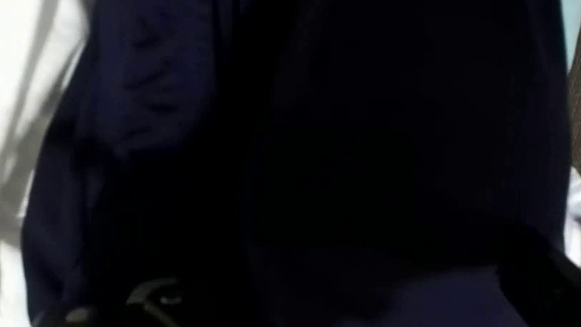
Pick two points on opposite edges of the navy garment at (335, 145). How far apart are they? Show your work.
Real size ≈ 15.0 cm
Opposite edges: (47, 134), (570, 154)
Apparent size = √((570 - 47)² + (154 - 134)²) = 523 px
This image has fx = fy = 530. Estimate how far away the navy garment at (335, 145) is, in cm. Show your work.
Distance from the camera = focal length × real size / apparent size = 530 × 15.0 / 523 = 15.2 cm
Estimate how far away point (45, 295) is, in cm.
14.5
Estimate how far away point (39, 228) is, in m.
0.14
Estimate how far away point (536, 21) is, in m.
0.15
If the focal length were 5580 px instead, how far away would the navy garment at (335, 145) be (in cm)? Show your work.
Distance from the camera = focal length × real size / apparent size = 5580 × 15.0 / 523 = 160.0 cm
